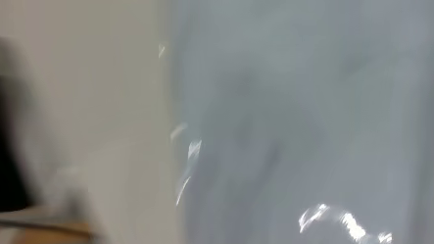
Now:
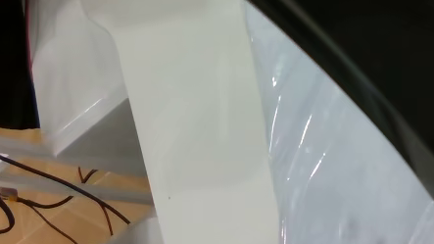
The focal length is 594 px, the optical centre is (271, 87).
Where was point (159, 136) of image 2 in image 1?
[68, 113]
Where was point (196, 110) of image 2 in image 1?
[89, 70]
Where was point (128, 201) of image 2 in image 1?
hidden
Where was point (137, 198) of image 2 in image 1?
hidden
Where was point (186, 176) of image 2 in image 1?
[98, 137]
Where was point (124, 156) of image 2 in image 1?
hidden
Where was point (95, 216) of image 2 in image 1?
out of view
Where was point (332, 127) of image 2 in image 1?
[194, 20]
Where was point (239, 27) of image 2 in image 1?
out of view
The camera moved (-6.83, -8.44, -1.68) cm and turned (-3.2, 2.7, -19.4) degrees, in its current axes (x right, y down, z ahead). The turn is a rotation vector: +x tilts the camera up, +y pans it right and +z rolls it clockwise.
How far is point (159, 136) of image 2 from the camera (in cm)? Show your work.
Match in image 1: (68, 113)
Lens distortion: small
Corrected for the turn = (68, 113) rotated by (3.2, -2.7, 19.4) degrees = (45, 6)
Disparity in y = 6 − 136 = -130 px
Pixels from centre = 6 − 87 = -81 px
Depth = (focal length × move down − pixels from centre × move ahead) ÷ disparity = (594 × (-8.44) − (-81) × (-1.68)) ÷ (-130) = (-5013.36 − 136.08) ÷ (-130) = -5149.44 ÷ (-130) = 39.6 cm
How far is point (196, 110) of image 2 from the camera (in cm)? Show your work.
Match in image 1: (89, 70)
Lens distortion: small
Corrected for the turn = (89, 70) rotated by (3.2, -2.7, 19.4) degrees = (79, -29)
Disparity in y = -29 − 110 = -139 px
Pixels from centre = -29 − 87 = -116 px
Depth = (focal length × move down − pixels from centre × move ahead) ÷ disparity = (594 × (-8.44) − (-116) × (-1.68)) ÷ (-139) = (-5013.36 − 194.88) ÷ (-139) = -5208.24 ÷ (-139) = 37.5 cm
